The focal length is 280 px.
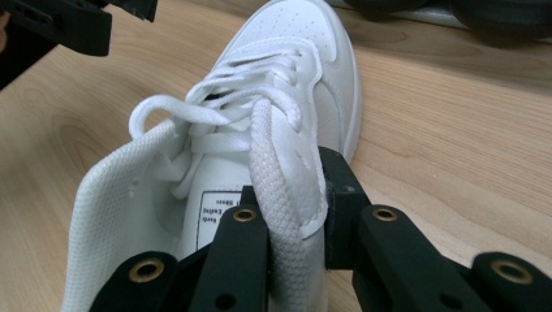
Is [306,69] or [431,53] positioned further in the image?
[431,53]

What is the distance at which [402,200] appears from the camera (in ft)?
0.501

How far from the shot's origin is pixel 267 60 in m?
0.129

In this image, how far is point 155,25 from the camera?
13.34 inches

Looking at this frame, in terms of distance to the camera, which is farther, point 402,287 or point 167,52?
point 167,52

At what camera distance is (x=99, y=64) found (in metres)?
0.330

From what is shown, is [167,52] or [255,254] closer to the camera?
[255,254]

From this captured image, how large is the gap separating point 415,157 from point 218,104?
0.382ft

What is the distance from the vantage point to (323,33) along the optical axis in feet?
0.518

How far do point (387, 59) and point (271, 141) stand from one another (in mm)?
163

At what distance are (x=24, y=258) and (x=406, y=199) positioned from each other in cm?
27.0

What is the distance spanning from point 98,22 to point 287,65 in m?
0.088

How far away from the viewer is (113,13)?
15.49 inches

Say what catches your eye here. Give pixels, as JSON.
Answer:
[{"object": "thick white lace", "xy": [271, 169]}, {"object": "white lace-up sneaker", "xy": [287, 52]}]

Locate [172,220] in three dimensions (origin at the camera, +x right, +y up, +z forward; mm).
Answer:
(-41, -26, 113)

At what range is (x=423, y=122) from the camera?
0.567 ft

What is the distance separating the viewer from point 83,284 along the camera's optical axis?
82 mm

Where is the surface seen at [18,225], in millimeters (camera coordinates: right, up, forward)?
(-209, -57, 229)
